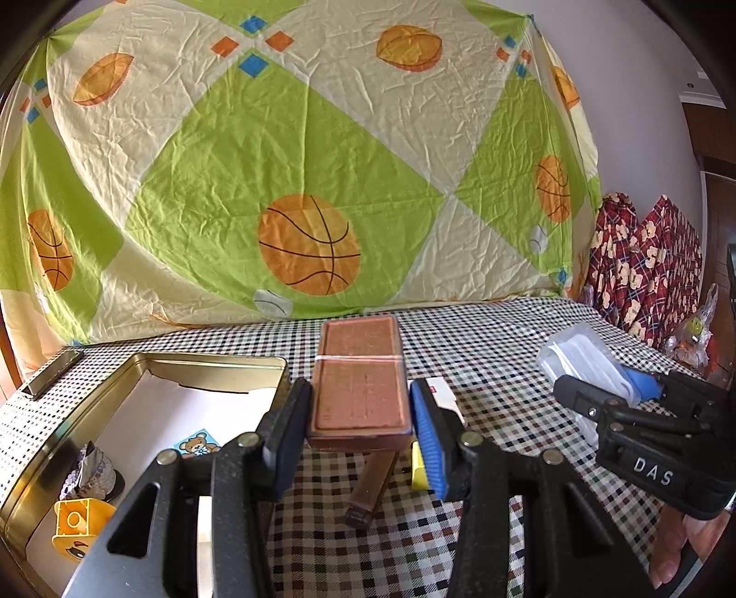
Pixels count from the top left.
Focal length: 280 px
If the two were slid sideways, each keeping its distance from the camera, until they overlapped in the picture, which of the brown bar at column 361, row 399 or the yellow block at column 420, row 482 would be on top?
the brown bar

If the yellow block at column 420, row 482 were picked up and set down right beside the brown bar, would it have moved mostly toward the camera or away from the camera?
toward the camera

